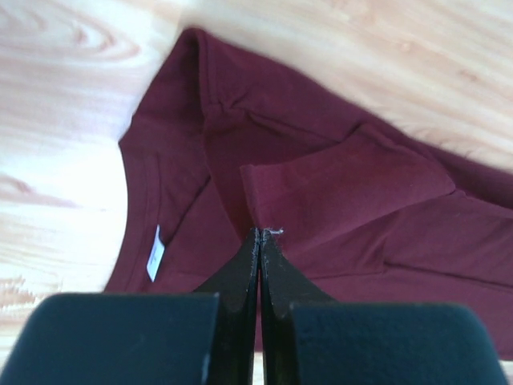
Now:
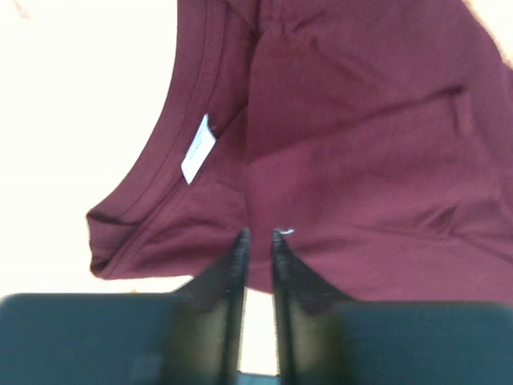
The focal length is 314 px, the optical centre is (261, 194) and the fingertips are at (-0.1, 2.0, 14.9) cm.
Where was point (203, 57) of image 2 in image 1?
[147, 187]
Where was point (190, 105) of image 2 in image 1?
[145, 222]
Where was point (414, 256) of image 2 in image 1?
[362, 291]
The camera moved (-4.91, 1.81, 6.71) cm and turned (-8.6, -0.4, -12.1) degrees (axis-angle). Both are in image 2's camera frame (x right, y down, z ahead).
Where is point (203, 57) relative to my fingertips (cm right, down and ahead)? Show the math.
Same point in image 1: (147, 187)
Lens distortion: small
Corrected for the turn = (147, 187) rotated by (8.6, 0.4, 12.1) degrees = (156, 116)
Disparity in y = 116 − 57 = 59 px
Pixels from centre = 116 − 194 = -78 px
Depth = (focal length × move down − pixels from centre × move ahead) / disparity = (314 × 1.81 − (-78) × 6.71) / 59 = (568.34 − (-523.38)) / 59 = 1091.72 / 59 = 18.5 cm
Right of the camera ≈ -3.5 cm
Down from the camera ≈ -8.2 cm
From the fingertips = (right, down, depth) − fingertips = (-3.5, -8.2, 18.5) − (-0.1, 2.0, 14.9) = (-3.4, -10.2, 3.6) cm
Is that point where the fingertips would close? no
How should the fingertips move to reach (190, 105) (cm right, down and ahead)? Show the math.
Same point in image 1: (145, 222)
Lens distortion: small
Corrected for the turn = (145, 222) rotated by (8.6, 0.4, 12.1) degrees = (149, 150)
Disparity in y = 150 − 105 = 45 px
Pixels from centre = 150 − 194 = -44 px
Depth = (focal length × move down − pixels from centre × move ahead) / disparity = (314 × 1.81 − (-44) × 6.71) / 45 = (568.34 − (-295.24)) / 45 = 863.58 / 45 = 19.2 cm
Right of the camera = (x − centre x) × depth / focal length = (190 − 261) × 19.2 / 314 = -4.3 cm
Down from the camera = (y − centre y) × depth / focal length = (105 − 194) × 19.2 / 314 = -5.4 cm
From the fingertips = (right, down, depth) − fingertips = (-4.3, -5.4, 19.2) − (-0.1, 2.0, 14.9) = (-4.2, -7.4, 4.3) cm
Is that point where the fingertips would close? no
